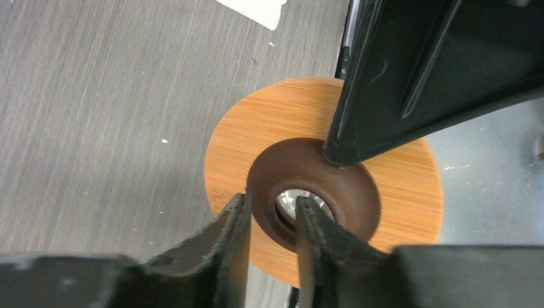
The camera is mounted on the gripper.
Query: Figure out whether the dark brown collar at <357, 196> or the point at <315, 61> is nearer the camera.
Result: dark brown collar at <357, 196>
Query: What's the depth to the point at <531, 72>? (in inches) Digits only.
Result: 3.7
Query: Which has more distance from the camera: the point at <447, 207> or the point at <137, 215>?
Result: point at <447, 207>
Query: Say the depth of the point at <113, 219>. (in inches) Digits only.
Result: 13.3
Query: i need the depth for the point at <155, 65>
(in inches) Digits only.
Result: 14.5
